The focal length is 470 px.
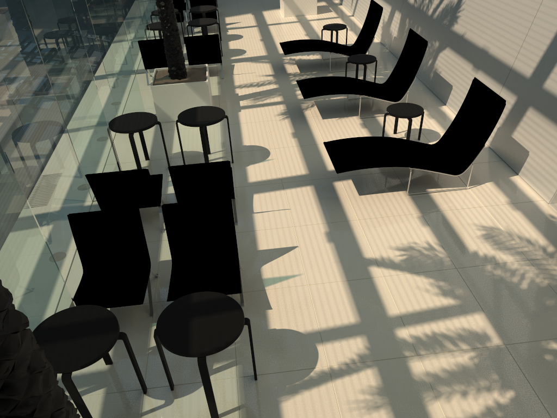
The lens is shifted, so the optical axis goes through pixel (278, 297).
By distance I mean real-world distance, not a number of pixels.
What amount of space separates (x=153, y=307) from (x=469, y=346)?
3140 millimetres

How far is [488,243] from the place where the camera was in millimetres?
5498

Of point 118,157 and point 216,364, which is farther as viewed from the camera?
point 118,157

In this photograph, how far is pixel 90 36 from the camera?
294 inches

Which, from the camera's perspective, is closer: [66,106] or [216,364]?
[216,364]

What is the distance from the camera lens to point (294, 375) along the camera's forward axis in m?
4.20

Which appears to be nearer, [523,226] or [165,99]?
[523,226]

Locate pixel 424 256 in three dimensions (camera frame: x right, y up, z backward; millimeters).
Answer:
(1655, 467, -5373)

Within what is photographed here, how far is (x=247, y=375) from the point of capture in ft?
13.9

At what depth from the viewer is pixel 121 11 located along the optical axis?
7580mm

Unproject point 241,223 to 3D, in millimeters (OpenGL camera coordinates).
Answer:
(-475, 941, -6046)

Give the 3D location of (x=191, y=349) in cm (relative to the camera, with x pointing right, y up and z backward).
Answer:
(-63, -38, -345)

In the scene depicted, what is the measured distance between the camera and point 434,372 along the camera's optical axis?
13.6 feet

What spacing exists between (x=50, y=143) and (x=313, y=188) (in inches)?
131

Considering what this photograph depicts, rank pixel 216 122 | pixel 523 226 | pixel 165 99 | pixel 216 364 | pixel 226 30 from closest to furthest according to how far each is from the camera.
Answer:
pixel 216 364, pixel 523 226, pixel 216 122, pixel 165 99, pixel 226 30

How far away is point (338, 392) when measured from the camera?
4.04m

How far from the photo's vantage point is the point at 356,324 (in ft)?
15.2

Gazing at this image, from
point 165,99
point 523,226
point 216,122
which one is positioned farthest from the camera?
point 165,99

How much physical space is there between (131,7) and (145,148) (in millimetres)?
4685

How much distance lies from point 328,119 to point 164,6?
326cm

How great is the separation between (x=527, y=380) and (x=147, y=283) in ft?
11.9

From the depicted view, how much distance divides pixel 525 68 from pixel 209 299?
5.80 metres

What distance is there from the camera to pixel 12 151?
442cm
